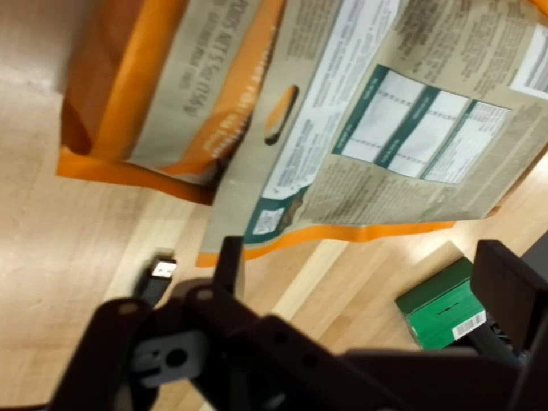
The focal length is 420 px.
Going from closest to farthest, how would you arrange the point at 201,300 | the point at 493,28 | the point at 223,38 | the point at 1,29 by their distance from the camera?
the point at 201,300 → the point at 223,38 → the point at 1,29 → the point at 493,28

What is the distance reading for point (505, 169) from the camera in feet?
0.816

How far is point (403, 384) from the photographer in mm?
84

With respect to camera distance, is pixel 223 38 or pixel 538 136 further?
pixel 538 136

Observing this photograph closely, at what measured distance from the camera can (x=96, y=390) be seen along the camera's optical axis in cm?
8.0

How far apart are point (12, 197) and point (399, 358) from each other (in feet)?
0.609

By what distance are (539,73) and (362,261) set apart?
190 mm

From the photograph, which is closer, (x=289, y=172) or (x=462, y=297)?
(x=289, y=172)

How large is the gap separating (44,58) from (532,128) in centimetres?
24.4

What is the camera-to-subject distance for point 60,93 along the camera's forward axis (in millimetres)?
176

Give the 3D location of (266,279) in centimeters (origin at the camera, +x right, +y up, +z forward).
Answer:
(-0.6, -5.6, 31.3)

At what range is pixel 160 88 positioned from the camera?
135 millimetres

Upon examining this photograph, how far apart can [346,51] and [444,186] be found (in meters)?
0.120

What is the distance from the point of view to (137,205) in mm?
227

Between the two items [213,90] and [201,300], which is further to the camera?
[213,90]

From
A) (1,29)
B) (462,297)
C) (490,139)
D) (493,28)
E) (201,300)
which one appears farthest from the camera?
(462,297)

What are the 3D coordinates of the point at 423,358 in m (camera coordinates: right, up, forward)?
(0.033, -0.034, 0.093)

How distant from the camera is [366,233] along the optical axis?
10.27 inches

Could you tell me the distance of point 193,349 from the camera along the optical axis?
0.113 metres

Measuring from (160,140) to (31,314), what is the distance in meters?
0.164

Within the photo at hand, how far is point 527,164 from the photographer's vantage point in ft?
0.833

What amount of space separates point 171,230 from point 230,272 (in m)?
0.129

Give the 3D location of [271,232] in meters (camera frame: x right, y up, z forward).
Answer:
(-0.001, -0.014, 0.215)
